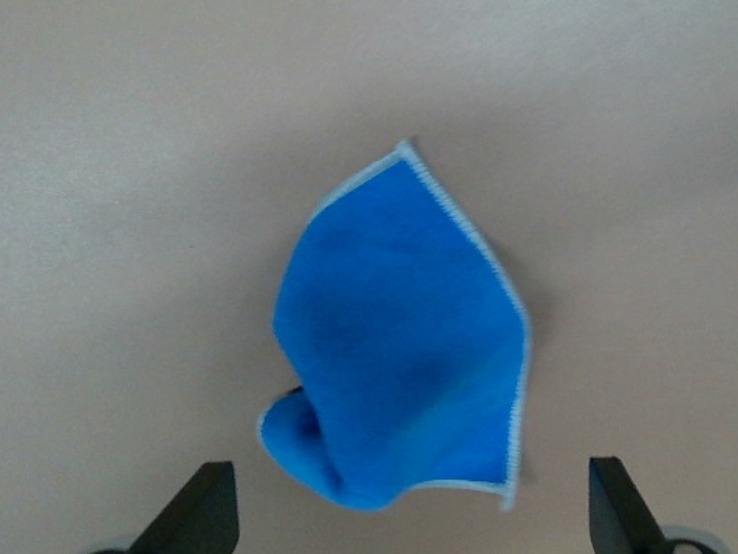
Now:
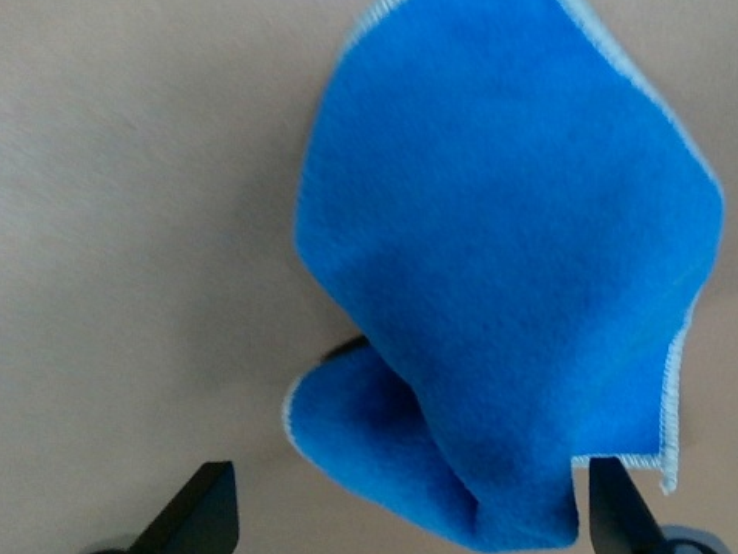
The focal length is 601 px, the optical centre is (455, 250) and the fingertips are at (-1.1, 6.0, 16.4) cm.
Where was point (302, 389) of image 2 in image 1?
[271, 410]
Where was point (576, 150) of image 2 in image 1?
[433, 287]
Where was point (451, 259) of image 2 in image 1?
[348, 343]
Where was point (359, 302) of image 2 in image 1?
[298, 362]
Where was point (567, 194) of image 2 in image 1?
[421, 312]
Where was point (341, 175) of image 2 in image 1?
[300, 289]
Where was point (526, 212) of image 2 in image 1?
[395, 320]
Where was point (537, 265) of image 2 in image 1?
[396, 352]
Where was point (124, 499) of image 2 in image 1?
[156, 472]
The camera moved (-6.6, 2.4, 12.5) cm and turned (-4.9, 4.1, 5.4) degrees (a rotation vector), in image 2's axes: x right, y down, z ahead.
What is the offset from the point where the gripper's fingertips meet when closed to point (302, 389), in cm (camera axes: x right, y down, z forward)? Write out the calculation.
Match in image 1: (271, 410)
Lens distortion: small
With the camera's turn undone = (271, 410) rotated by (4.9, -4.1, -5.4) degrees = (241, 378)
Shift in x = 241 - 302 = -61 px
Pixels from centre = 241 - 455 = -214 px
Depth = (focal length · move right - pixels from centre · move ahead) / shift = (601 · (-6.6) - (-214) · 12.5) / (-61) = (-3966.6 - (-2675)) / (-61) = -1291.6 / (-61) = 21.2 cm
Right of the camera = (x - centre x) · depth / focal length = (302 - 455) · 21.2 / 601 = -5.4 cm
Down from the camera = (y - centre y) · depth / focal length = (389 - 250) · 21.2 / 601 = 4.9 cm
Offset = (right, down, depth) - fingertips = (-5.4, 4.9, 21.2) - (-1.1, 6.0, 16.4) = (-4.3, -1.1, 4.8) cm
Between the fingers? no
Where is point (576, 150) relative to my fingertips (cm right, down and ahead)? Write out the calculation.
Match in image 1: (433, 287)
Lens distortion: small
With the camera's turn undone = (433, 287) rotated by (4.9, -4.1, -5.4) degrees = (391, 240)
Shift in x = 391 - 576 = -185 px
Pixels from centre = 391 - 455 = -64 px
Depth = (focal length · move right - pixels from centre · move ahead) / shift = (601 · (-6.6) - (-64) · 12.5) / (-185) = (-3966.6 - (-800)) / (-185) = -3166.6 / (-185) = 17.1 cm
Right of the camera = (x - centre x) · depth / focal length = (576 - 455) · 17.1 / 601 = 3.4 cm
Down from the camera = (y - centre y) · depth / focal length = (150 - 250) · 17.1 / 601 = -2.8 cm
Offset = (right, down, depth) - fingertips = (3.4, -2.8, 17.1) - (-1.1, 6.0, 16.4) = (4.5, -8.8, 0.7) cm
Between the fingers? no
